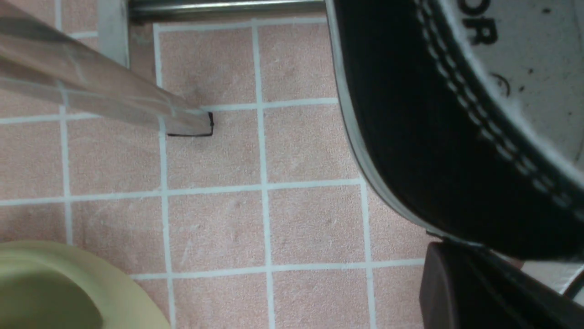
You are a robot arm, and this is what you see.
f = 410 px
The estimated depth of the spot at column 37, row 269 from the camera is 18.2 cm.
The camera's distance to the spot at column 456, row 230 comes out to 10.0 cm.
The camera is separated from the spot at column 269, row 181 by 20.1 cm.
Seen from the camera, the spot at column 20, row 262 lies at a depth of 18.1 cm.
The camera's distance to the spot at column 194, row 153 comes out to 20.2 cm.
